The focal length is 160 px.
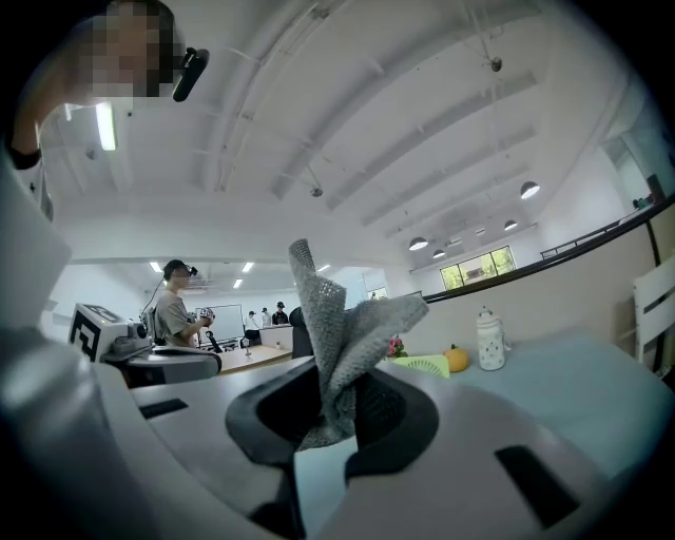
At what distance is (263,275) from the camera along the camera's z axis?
578.2 cm

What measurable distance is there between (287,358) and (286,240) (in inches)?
87.01

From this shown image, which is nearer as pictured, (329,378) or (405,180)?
(329,378)

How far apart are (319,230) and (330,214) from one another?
764mm

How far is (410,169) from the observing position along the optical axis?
3.074 metres

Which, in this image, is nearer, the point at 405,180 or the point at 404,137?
the point at 404,137

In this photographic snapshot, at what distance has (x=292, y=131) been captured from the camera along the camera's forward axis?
184.7 centimetres

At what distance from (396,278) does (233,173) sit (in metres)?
5.600

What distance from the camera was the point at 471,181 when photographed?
10.770 feet

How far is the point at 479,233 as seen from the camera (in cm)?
437.2

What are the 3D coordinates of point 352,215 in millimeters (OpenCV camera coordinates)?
(455, -1762, 4550)

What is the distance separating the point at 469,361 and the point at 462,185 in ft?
16.797

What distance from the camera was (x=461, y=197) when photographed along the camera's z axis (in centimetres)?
383.4

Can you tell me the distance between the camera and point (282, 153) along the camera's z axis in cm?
216.6

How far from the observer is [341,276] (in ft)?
20.973

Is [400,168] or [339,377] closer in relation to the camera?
[339,377]

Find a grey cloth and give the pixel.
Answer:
[341, 338]

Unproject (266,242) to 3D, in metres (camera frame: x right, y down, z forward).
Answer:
(-1.265, -0.582, 2.653)
